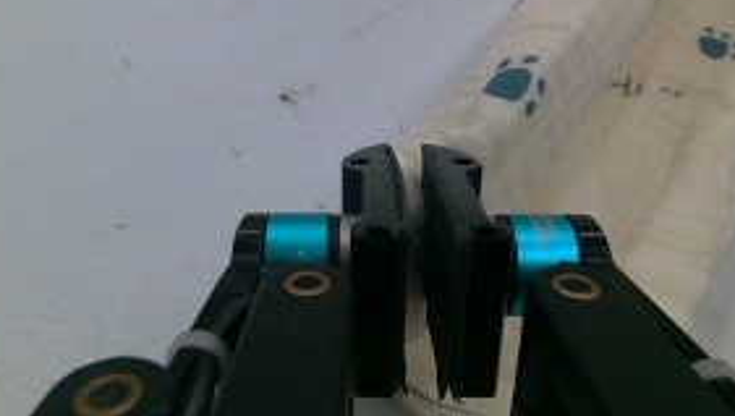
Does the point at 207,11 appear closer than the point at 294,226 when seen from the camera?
No

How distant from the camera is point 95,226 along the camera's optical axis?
0.154m

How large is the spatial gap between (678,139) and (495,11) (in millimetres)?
82

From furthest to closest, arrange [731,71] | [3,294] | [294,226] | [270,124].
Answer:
[731,71]
[270,124]
[3,294]
[294,226]

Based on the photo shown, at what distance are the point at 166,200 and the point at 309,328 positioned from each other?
0.111m

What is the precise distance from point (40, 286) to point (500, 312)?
0.121m

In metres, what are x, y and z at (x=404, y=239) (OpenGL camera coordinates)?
(0.005, -0.004, -0.083)

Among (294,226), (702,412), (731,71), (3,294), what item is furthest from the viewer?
(731,71)

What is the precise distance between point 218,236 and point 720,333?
133 mm

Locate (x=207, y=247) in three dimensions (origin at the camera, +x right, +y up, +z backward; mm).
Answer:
(-43, -10, -154)

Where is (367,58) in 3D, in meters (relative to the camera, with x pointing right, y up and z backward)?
(0.000, 0.053, -0.199)

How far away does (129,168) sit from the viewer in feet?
0.544

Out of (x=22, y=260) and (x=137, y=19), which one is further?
(x=137, y=19)

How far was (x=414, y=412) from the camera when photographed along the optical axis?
0.115 m

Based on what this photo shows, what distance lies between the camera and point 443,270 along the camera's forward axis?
0.085 meters

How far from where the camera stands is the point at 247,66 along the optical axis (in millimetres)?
193

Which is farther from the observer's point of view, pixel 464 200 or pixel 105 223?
pixel 105 223

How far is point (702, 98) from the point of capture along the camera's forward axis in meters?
0.194

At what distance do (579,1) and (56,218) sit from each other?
0.530 ft

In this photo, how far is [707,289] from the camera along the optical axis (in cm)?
15.7

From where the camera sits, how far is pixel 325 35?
205 millimetres

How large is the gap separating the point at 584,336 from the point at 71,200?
0.144 m

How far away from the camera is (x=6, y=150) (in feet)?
0.546
